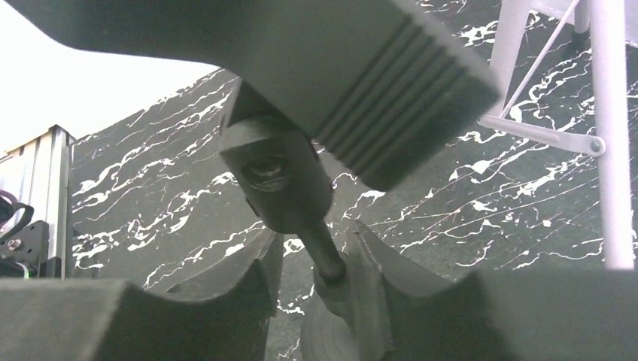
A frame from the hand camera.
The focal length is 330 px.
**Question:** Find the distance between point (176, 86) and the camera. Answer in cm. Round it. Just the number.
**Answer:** 57

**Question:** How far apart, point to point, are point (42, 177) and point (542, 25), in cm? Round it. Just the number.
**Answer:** 78

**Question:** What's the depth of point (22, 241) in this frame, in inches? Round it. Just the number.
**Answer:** 17

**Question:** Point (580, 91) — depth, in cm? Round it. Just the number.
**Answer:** 36

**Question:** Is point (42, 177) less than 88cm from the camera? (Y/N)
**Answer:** Y.

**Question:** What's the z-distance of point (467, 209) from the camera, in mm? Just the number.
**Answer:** 313

